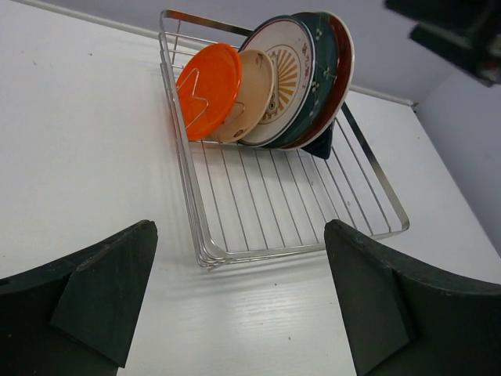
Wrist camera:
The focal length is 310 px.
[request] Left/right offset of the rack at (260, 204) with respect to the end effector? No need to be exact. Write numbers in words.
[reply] Right two centimetres
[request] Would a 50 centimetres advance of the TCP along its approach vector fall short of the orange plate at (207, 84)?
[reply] No
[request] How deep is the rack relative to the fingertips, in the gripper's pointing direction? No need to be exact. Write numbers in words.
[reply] Twenty-one centimetres
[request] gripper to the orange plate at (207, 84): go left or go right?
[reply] Left
